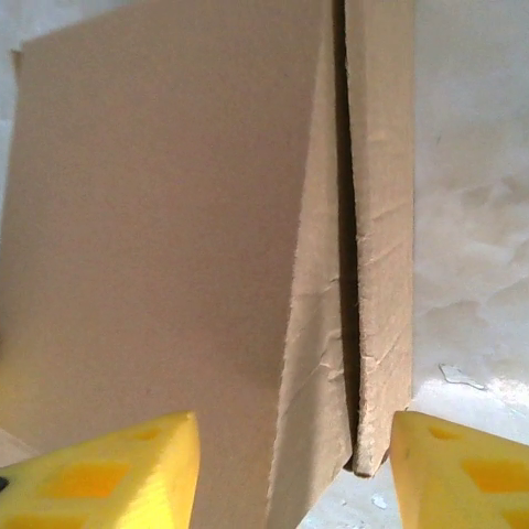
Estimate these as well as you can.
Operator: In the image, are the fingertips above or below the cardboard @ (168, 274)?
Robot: Below.
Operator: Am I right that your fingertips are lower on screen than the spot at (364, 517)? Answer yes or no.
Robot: No.
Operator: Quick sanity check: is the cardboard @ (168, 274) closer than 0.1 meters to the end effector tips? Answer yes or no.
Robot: Yes.
